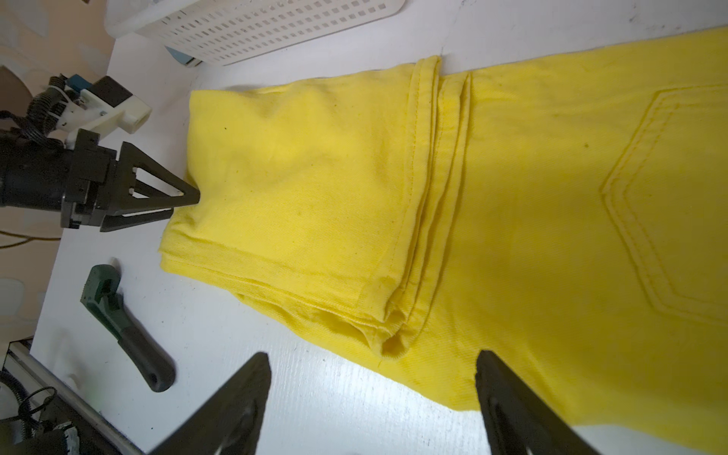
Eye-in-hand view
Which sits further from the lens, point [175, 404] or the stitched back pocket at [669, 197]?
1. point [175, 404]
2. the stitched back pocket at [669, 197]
1
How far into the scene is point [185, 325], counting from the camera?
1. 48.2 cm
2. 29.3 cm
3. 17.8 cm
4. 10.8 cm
2
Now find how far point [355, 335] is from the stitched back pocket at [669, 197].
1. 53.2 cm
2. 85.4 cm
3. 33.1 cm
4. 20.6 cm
4
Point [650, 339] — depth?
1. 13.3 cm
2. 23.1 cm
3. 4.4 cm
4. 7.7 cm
1
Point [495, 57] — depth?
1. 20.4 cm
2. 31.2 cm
1
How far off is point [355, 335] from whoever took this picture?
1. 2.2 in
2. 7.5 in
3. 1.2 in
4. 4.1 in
2
